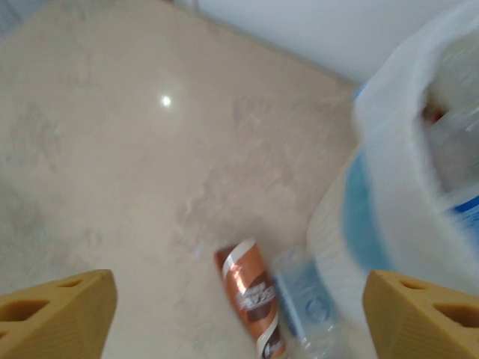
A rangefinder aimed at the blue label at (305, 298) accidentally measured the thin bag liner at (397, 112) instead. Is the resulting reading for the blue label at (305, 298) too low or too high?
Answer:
Too low.
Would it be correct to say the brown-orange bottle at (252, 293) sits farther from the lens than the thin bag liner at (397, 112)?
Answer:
Yes.
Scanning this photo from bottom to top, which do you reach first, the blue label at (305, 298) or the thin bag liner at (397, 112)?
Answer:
The blue label.
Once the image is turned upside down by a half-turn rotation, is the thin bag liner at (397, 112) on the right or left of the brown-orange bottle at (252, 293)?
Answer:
Left.
